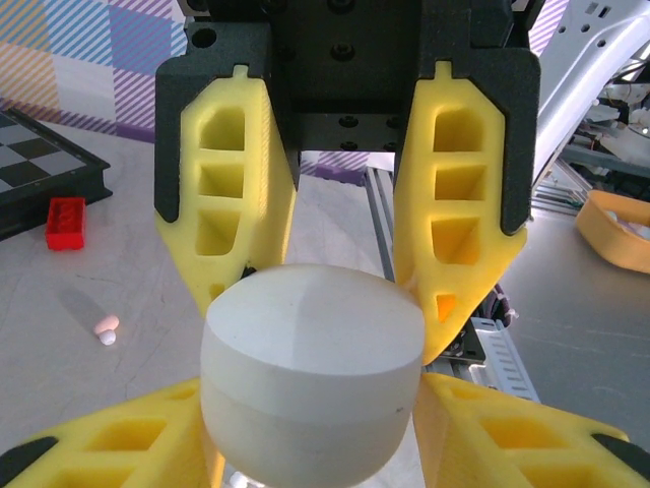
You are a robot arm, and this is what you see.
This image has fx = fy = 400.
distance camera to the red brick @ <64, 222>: 41 centimeters.
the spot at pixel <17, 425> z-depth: 28 centimeters.
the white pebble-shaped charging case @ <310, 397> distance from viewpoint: 6 centimeters.
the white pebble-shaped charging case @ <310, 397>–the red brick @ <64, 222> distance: 44 centimeters.
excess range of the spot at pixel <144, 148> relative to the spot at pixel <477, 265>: 51 centimeters.
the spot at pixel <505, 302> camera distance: 51 centimeters.
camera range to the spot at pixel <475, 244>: 9 centimeters.
